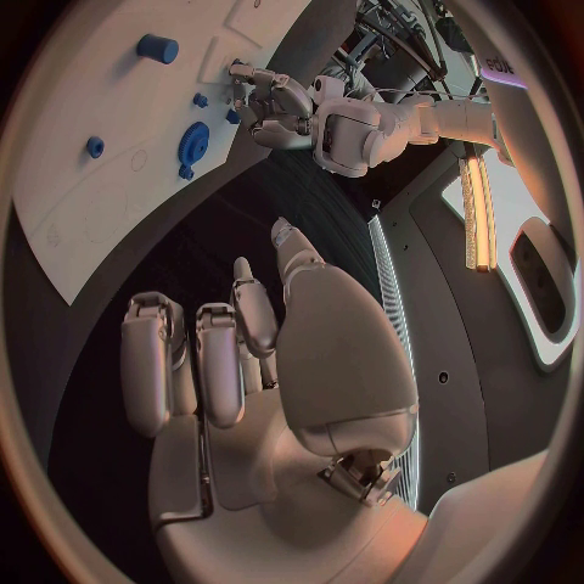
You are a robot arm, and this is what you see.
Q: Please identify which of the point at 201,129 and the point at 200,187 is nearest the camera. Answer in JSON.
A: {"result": "point at 201,129"}
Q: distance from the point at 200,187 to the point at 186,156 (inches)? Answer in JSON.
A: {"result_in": 6.3}
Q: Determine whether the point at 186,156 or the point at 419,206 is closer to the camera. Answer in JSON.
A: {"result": "point at 186,156"}
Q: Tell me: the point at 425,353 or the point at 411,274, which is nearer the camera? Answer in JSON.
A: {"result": "point at 425,353"}
